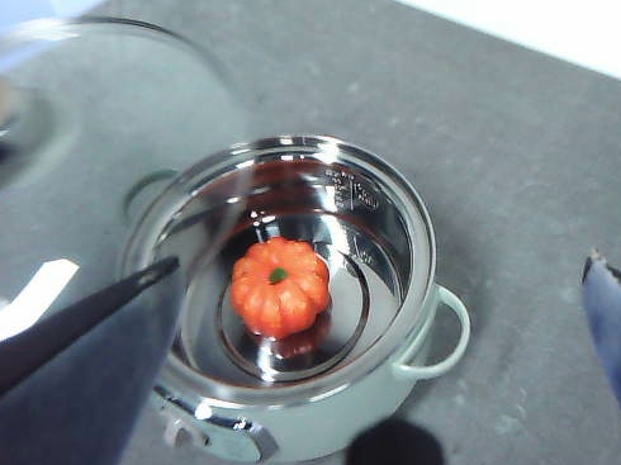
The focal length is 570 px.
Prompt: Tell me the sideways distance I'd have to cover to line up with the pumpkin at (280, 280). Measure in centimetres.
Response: Left: 8.1 centimetres

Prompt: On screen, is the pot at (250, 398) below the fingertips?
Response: Yes

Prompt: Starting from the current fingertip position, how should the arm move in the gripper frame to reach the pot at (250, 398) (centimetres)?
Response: Left: 8.6 centimetres, down: 20.2 centimetres, forward: 17.2 centimetres

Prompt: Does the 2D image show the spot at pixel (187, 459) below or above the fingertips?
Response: Below

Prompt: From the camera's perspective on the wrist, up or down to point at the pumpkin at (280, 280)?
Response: Down

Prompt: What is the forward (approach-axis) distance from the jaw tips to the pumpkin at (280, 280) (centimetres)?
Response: 26.5 centimetres

